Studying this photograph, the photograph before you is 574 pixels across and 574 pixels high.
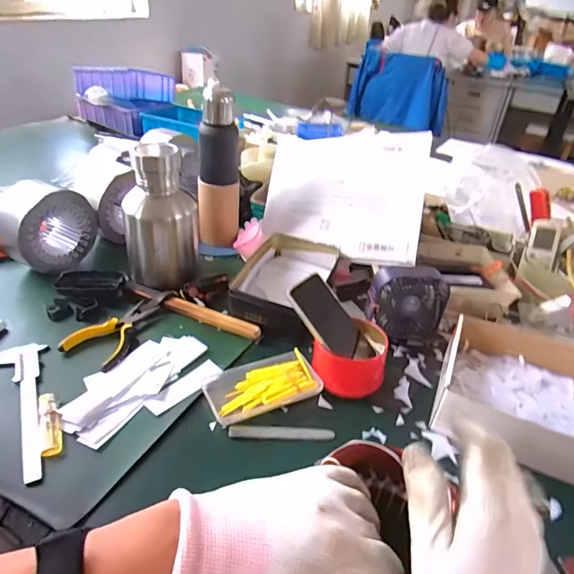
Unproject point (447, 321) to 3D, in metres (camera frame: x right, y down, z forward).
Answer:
(0.283, 0.061, 0.782)

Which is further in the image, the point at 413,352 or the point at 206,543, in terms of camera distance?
the point at 413,352

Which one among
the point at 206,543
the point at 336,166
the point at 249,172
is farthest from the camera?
the point at 249,172

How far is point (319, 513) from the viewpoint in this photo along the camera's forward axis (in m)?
0.281

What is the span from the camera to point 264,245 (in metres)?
0.840

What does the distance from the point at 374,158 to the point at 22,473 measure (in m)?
0.726

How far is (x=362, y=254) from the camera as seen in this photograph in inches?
32.56

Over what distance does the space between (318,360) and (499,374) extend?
249mm

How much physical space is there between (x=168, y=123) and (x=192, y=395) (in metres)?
1.174

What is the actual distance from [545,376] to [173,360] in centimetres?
52.7

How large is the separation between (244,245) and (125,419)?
15.46 inches

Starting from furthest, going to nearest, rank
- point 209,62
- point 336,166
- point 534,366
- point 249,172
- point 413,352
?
point 209,62 > point 249,172 > point 336,166 > point 413,352 > point 534,366

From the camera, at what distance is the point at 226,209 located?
2.984 feet

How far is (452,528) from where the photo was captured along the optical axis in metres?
0.272

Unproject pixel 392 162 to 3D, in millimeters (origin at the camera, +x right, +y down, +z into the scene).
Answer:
(195, -230, 818)

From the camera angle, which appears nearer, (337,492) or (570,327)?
(337,492)

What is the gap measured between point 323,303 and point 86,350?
1.145 ft

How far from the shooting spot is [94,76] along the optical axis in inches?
57.32

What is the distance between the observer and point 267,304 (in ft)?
2.255

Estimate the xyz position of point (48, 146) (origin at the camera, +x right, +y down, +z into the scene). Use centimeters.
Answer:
(-77.9, -45.8, 145.2)

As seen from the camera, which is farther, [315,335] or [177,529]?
[315,335]

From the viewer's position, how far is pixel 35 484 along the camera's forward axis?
0.475m

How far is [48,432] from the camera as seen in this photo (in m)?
0.521
